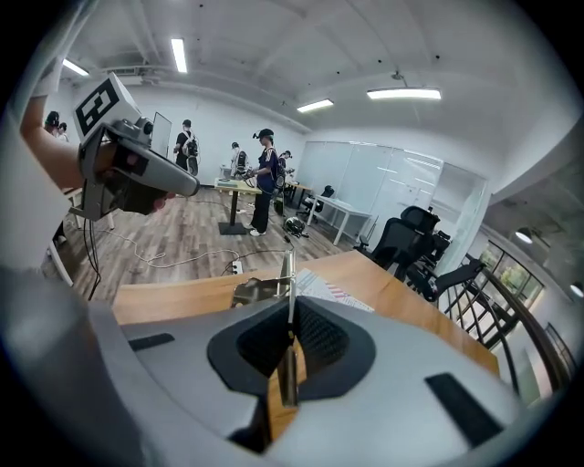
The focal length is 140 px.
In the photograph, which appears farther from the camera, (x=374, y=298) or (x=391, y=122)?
(x=391, y=122)

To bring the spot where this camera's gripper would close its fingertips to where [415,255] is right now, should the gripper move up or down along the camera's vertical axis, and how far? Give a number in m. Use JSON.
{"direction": "down", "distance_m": 0.176}

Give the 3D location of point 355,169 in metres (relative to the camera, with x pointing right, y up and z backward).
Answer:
(1.511, 1.524, -3.143)

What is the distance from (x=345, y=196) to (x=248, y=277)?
345.7 centimetres

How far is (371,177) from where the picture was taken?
9.260 feet

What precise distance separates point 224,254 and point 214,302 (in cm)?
142.2

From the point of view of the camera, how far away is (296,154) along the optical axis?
468.5cm

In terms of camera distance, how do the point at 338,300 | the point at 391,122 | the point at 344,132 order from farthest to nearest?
the point at 344,132, the point at 391,122, the point at 338,300

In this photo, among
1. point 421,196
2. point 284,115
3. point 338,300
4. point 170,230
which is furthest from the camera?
point 284,115

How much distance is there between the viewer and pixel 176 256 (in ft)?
3.97

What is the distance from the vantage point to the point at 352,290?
1.457 ft

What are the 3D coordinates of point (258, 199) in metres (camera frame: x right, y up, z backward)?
(-0.536, 0.439, -1.931)

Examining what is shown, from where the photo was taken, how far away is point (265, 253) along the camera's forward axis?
1.80 m

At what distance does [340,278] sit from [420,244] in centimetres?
93.6

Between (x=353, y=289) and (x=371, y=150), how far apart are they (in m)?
3.52

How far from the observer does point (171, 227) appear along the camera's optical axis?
1607 mm

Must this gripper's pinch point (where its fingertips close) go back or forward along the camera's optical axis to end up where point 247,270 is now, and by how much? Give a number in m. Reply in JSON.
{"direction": "forward", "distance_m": 1.303}

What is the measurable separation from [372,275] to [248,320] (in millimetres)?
651

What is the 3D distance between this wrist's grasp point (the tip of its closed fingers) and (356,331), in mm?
65

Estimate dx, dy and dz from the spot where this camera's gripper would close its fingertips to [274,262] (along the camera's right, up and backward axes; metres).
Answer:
(-0.260, -0.357, -1.566)

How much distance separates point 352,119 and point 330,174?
1728 mm

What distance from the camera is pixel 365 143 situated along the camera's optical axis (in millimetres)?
2874

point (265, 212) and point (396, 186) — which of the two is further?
point (396, 186)

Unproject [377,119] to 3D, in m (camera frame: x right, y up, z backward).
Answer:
(2.010, 2.699, -2.536)

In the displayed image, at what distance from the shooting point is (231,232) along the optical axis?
6.503 feet

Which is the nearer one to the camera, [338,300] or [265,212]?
[338,300]

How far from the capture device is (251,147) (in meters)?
3.91
